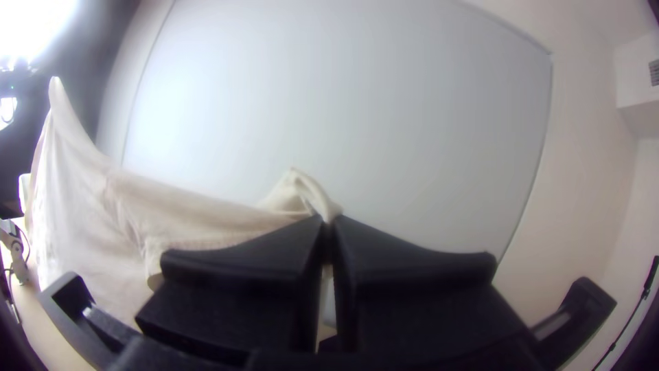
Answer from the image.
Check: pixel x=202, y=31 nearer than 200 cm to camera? yes
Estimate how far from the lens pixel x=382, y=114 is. Maybe 70.6 cm.
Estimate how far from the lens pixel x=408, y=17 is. Pixel x=408, y=17 sits about 68.2 cm away.
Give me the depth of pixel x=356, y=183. Pixel x=356, y=183 sits about 72.1 cm away.
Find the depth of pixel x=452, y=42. Estimated at 65.4 cm.
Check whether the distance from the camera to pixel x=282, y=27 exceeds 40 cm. yes
